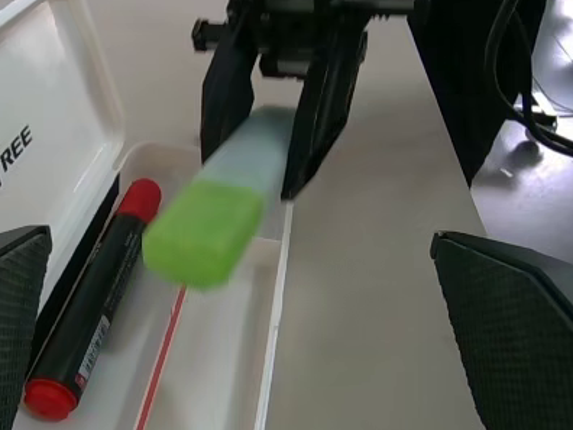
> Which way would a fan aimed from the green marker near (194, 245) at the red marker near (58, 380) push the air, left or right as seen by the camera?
left
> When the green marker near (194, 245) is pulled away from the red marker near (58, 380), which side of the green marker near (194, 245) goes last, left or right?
left
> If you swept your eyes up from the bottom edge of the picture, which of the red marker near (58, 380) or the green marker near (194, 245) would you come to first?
the red marker
